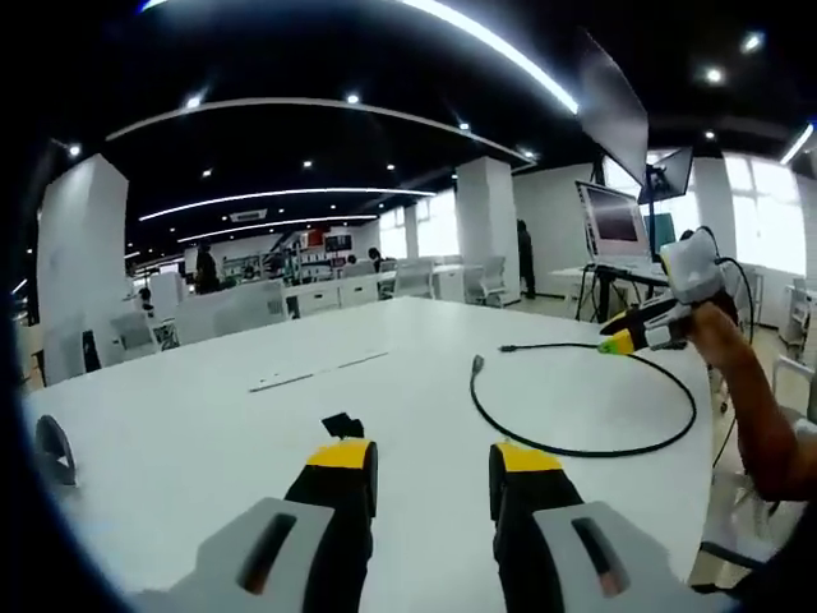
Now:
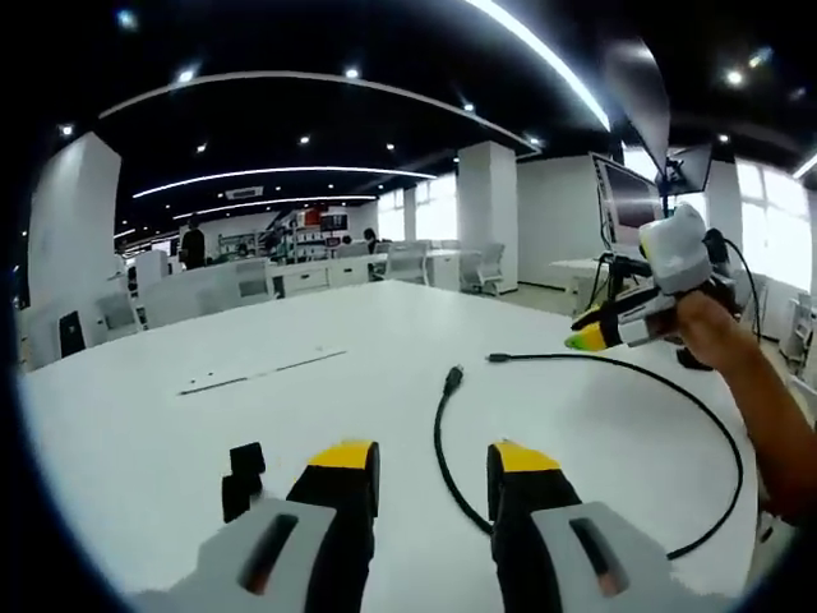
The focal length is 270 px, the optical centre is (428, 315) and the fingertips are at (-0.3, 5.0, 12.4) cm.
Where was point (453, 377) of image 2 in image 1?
[478, 364]
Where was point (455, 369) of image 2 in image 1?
[478, 357]
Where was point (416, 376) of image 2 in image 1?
[439, 379]
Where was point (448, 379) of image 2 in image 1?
[472, 364]
